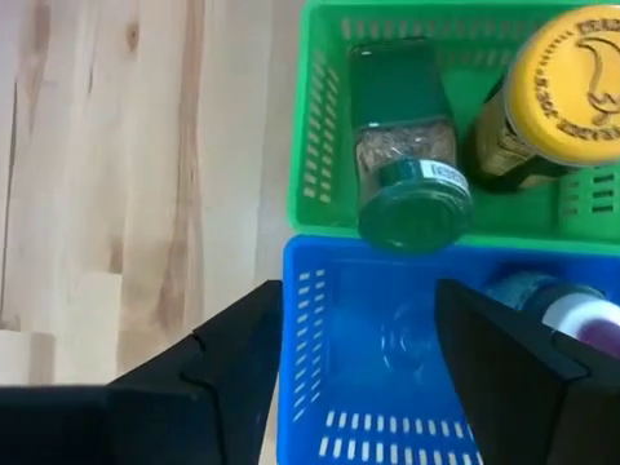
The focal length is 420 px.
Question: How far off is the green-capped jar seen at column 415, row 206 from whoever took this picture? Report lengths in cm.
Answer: 16 cm

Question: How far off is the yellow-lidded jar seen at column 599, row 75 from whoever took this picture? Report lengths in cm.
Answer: 13 cm

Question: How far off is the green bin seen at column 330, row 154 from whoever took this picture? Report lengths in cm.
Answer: 24 cm

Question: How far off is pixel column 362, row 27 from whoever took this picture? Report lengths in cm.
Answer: 21 cm

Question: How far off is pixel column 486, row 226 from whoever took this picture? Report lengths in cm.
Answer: 23 cm

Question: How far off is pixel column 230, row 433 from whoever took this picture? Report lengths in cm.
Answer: 7 cm

